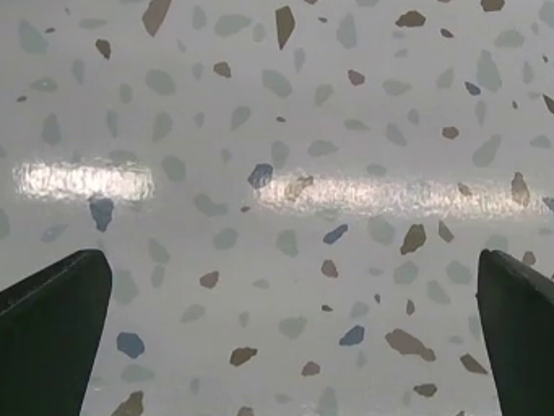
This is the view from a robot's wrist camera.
### What's the z-distance of the spot at x=228, y=301 from the camera?
1: 14 inches
2: 7 inches
1

### dist the spot at x=314, y=389 to the spot at x=228, y=301?
1: 3 inches
2: 2 inches
1

### Find the distance between the spot at x=223, y=317 and the camera.
1: 14 inches
2: 91 inches
3: 49 inches
4: 26 inches
1

